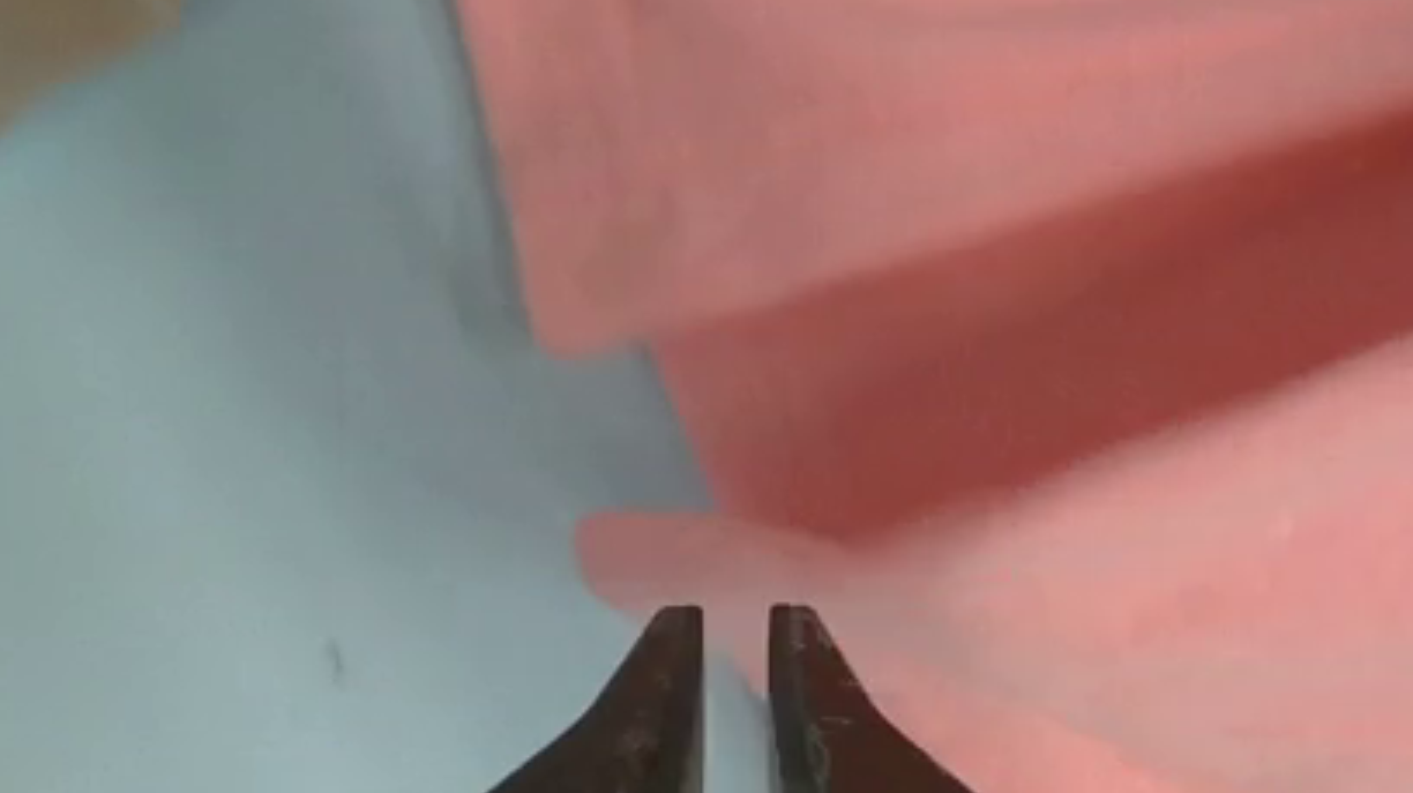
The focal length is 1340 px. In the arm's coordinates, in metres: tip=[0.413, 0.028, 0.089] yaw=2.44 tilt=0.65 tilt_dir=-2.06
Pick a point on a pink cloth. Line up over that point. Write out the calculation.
Pink cloth: at (1186, 133)
Spot straight below the gripper: (779, 485)
Gap right in the picture ≈ 0.058 m
Gap up in the picture ≈ 0.053 m
Picture right, in the arm's axes = (cos(yaw), sin(yaw)) = (cos(2.44), sin(2.44)) = (-0.764, 0.645)
Picture up, in the arm's axes = (-sin(yaw), cos(yaw)) = (-0.645, -0.764)
Move = gap right × picture right + gap up × picture up = 0.058 × (-0.764, 0.645) + 0.053 × (-0.645, -0.764) = (-0.078, -0.003) m
New position = tip + move = (0.413, 0.028) + (-0.078, -0.003) = (0.335, 0.025) m
Distance to move = √((-0.078)² + (-0.003)²) = 0.078 m
Lined up before moving (within 0.02 m)? 0.078 ≥ 0.02, so no
